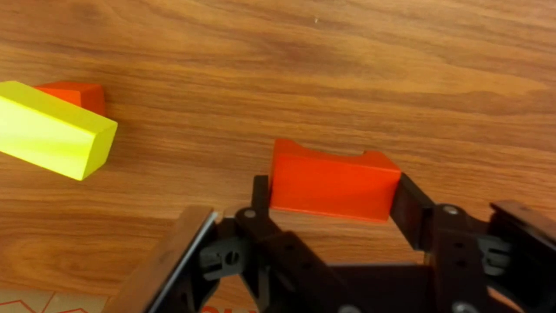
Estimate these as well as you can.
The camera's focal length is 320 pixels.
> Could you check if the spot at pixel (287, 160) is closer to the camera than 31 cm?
Yes.
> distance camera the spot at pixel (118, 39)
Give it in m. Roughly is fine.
0.20 m.
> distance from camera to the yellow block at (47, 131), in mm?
158 mm.
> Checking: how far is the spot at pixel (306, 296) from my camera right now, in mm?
74 mm.
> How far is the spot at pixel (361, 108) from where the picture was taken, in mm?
221 mm.
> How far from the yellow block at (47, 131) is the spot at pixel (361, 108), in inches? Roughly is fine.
7 in.
